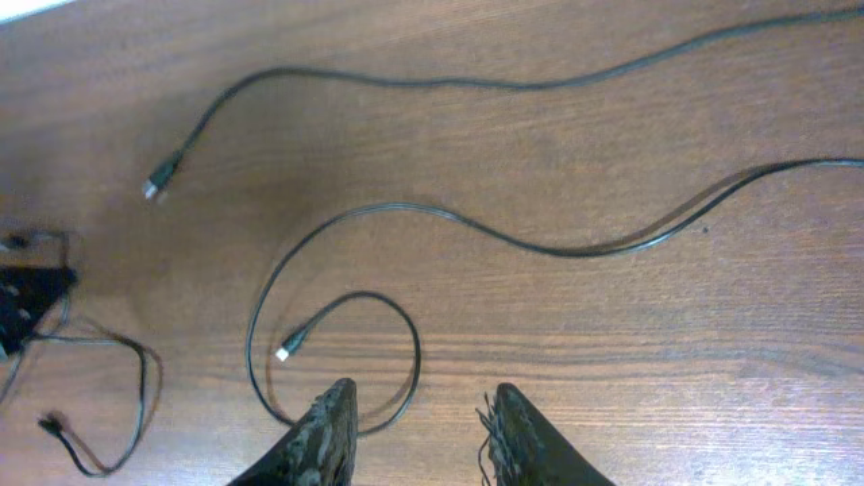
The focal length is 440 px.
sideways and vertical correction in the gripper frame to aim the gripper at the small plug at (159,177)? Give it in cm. 24.7 cm to the left; 4.0 cm down.
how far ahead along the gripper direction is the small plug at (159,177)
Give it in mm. 312 mm.
